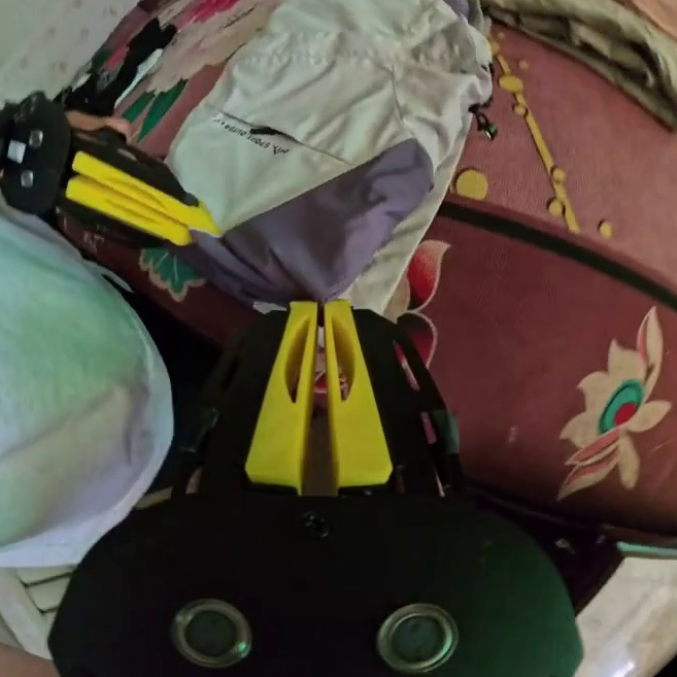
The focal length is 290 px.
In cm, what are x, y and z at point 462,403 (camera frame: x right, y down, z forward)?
(11.9, 6.3, 26.3)

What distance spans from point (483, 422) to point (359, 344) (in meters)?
0.223

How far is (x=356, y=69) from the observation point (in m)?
0.234

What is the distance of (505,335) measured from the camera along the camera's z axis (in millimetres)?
252

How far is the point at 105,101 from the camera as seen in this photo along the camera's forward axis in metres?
0.518

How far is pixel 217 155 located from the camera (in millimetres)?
277

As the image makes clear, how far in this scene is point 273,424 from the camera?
0.072 metres

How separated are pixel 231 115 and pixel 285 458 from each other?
15.48 inches

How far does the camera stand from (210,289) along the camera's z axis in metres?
0.351

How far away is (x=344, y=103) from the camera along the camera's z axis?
238 mm

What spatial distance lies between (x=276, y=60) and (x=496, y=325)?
16.11 inches

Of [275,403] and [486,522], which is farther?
[275,403]

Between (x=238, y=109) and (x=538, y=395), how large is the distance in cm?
46.5

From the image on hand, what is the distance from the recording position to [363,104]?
232mm

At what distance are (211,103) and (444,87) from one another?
30.5cm

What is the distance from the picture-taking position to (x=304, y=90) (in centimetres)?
25.0

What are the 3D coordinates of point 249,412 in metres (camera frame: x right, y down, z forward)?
(-0.023, 0.020, 0.074)

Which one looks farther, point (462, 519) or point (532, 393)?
point (532, 393)

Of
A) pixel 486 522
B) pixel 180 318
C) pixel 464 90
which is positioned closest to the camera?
pixel 486 522

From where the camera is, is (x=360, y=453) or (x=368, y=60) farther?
(x=368, y=60)

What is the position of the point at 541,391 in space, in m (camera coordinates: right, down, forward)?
(0.194, 0.054, 0.239)

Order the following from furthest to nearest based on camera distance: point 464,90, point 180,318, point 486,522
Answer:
point 180,318 → point 464,90 → point 486,522

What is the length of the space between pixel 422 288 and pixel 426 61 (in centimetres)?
24.8
